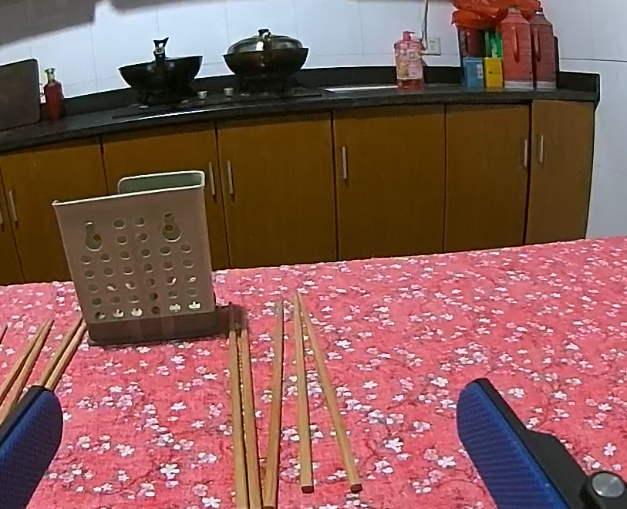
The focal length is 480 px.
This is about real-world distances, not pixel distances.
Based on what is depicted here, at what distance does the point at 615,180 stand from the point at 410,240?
942mm

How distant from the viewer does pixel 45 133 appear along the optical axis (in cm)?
138.3

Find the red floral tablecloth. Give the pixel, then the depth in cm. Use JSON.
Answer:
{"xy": [531, 366], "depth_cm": 36.5}

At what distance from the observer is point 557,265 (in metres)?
0.563

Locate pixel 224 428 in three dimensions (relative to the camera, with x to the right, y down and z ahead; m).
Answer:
(-0.060, 0.123, 0.316)

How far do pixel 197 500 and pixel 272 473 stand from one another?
1.97 inches

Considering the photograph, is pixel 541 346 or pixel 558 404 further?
pixel 541 346

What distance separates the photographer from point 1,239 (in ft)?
4.674

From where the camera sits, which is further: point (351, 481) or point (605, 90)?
point (605, 90)

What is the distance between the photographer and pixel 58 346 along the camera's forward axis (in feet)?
1.355

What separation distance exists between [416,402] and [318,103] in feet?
4.306

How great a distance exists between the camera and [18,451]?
0.080 metres

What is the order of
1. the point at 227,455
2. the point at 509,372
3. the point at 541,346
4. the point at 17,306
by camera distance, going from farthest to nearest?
the point at 17,306 > the point at 541,346 > the point at 509,372 > the point at 227,455

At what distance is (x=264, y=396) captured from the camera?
1.150 ft

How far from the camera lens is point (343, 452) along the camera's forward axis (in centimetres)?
28.8

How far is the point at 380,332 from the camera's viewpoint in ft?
1.433

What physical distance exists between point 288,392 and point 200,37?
1.883m

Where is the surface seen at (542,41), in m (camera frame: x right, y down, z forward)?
(1.041, -0.929, 1.789)

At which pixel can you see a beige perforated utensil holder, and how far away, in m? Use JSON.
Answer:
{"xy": [137, 262], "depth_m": 0.396}
